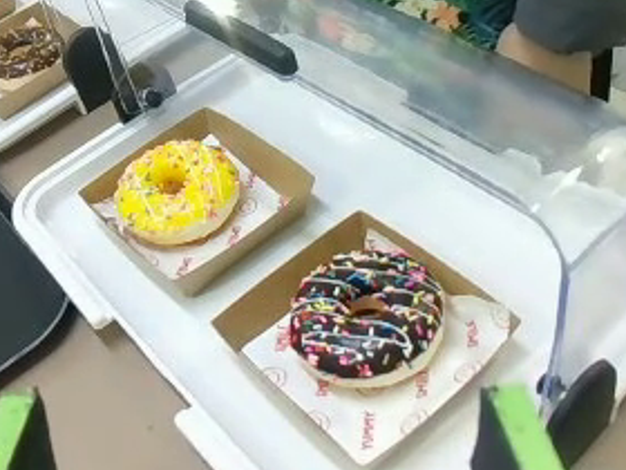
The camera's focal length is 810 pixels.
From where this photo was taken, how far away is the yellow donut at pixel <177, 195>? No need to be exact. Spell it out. Five hundred ninety-eight millimetres.
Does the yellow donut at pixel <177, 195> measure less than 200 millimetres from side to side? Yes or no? Yes.
